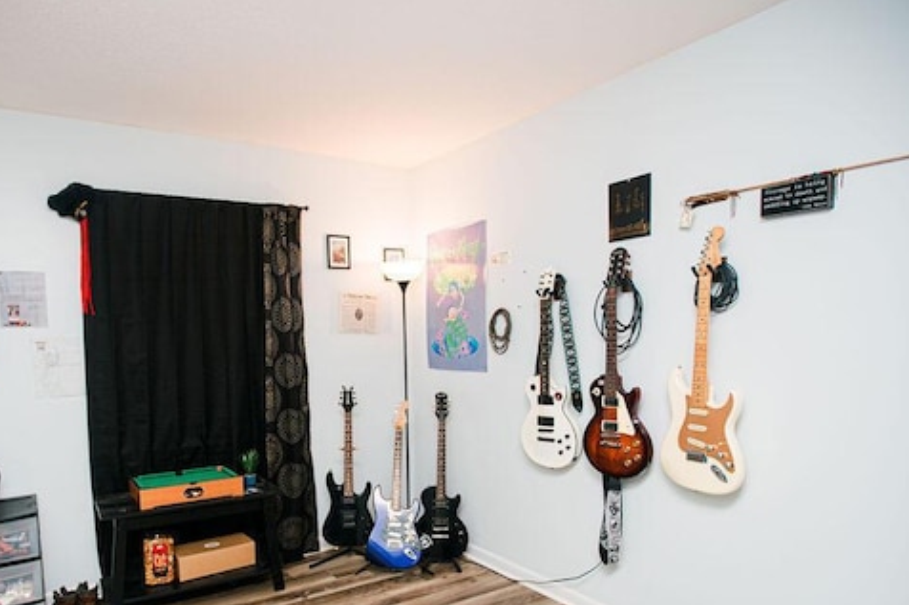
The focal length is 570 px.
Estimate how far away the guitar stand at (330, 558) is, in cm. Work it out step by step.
Edges: (307, 567), (359, 550)
Actual size ≈ 32.6 cm
Size in the image = √((359 − 307)² + (567 − 550)²) = 55 px
Depth = focal length × actual size / size in the image = 570 × 32.6 / 55 = 337.9 cm
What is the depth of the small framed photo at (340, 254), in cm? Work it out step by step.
Edges: (338, 234), (338, 270)
Actual size ≈ 21.7 cm
Size in the image = 270 − 234 = 36 px
Depth = focal length × actual size / size in the image = 570 × 21.7 / 36 = 343.6 cm
